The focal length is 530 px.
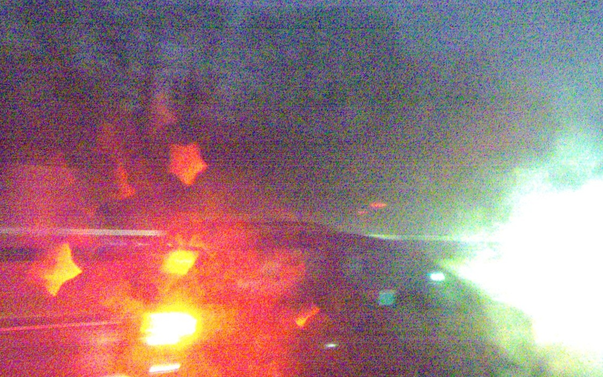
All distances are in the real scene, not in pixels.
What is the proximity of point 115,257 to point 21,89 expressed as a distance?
8270 millimetres

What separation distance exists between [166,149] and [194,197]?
6969 millimetres

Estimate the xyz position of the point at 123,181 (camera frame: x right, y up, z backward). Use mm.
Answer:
(-13323, 432, -40341)

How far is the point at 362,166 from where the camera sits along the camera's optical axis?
60.9 meters

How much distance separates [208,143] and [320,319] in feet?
142

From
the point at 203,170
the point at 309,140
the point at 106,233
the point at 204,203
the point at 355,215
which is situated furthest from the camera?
the point at 309,140

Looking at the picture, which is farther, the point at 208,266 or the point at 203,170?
the point at 203,170

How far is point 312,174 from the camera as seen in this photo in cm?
4808

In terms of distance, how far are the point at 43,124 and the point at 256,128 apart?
4831 cm

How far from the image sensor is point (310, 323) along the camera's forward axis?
11.1 feet

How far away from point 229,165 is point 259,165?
2969mm

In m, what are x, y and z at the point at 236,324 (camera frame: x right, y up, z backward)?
(-0.39, -0.78, -3.11)

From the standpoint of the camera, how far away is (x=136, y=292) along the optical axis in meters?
3.71

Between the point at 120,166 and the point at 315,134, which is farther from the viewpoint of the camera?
the point at 315,134

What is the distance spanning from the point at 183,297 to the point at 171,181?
39.1 meters

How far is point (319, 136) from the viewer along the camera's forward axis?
2417 inches

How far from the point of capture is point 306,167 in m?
47.7

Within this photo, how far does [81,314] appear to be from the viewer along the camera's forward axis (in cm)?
268

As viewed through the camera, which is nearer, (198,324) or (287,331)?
(198,324)

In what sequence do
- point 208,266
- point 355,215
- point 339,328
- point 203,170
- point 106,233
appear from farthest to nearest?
point 355,215 → point 203,170 → point 339,328 → point 208,266 → point 106,233

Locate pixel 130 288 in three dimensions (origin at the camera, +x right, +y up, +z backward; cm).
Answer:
(-122, -69, -378)

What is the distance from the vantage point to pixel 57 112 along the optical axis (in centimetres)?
1031

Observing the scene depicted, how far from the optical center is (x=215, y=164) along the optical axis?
149 ft
